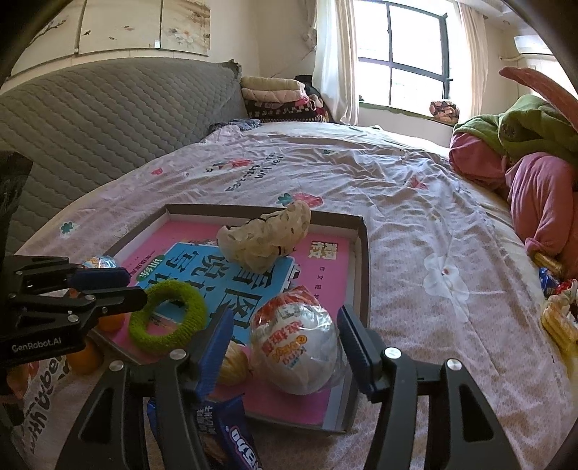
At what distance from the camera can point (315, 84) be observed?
194.6 cm

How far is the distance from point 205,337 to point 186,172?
527mm

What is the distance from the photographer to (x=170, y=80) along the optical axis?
30.56 inches

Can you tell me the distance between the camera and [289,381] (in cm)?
9.5

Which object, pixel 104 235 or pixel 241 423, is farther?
pixel 104 235

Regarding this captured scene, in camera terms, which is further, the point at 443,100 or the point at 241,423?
the point at 443,100

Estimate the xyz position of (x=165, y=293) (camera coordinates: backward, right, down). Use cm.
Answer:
(-18.1, -11.2, 3.7)

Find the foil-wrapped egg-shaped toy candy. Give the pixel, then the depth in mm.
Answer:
(294,347), 97 mm

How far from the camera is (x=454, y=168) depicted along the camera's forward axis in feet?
1.896

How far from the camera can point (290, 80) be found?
1405 millimetres

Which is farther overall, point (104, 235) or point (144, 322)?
point (104, 235)

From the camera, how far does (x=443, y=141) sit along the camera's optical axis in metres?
1.999

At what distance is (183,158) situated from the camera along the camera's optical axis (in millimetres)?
622

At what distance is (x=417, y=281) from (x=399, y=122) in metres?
2.735

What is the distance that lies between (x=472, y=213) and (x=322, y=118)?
5.969 feet

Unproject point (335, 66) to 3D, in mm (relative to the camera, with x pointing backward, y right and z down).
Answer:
(-1759, 534, -2057)

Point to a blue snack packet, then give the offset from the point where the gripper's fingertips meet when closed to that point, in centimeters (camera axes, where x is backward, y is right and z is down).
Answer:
(231,433), offset (5.5, -2.7, 4.6)

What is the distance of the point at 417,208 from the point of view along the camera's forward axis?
1.106 ft

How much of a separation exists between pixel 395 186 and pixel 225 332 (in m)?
0.444
